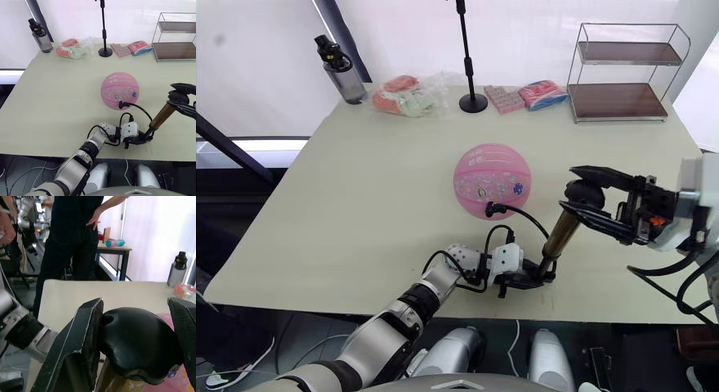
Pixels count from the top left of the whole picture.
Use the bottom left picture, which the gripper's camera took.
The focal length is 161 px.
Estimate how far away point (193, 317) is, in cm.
7.0
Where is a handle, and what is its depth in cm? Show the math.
Pixel: (138, 340)
Endpoints: (98, 335), (183, 355)
Size in the image = √((183 − 98)² + (355 − 335)²) = 87 px
Actual size ≈ 4.2 cm
Distance from the camera = focal length × actual size / size in the image = 161 × 4.2 / 87 = 7.8 cm
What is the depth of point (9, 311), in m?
0.300
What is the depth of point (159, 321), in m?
0.086
